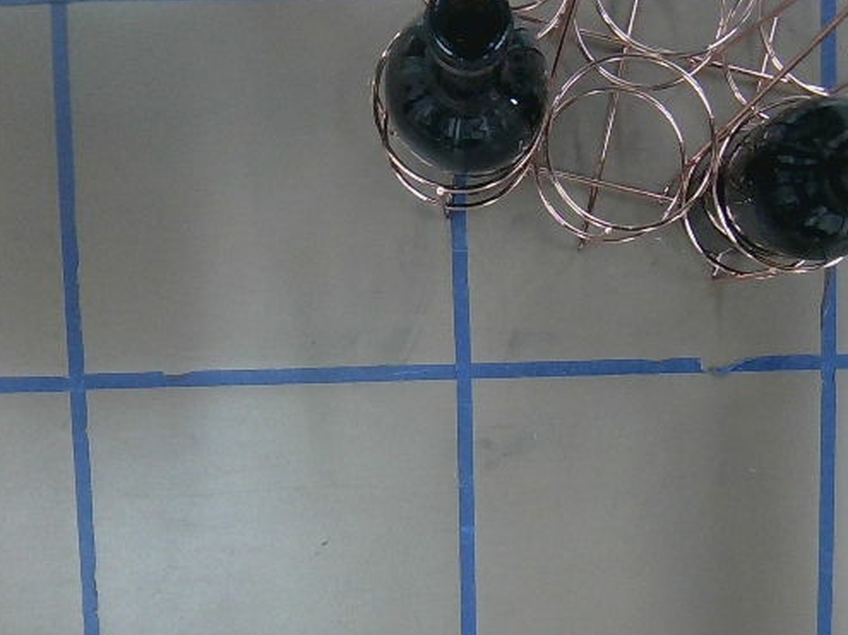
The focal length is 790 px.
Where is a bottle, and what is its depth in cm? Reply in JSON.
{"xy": [465, 69], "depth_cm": 25.1}
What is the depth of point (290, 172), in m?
0.492
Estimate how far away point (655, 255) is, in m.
0.504
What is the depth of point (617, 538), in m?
0.518
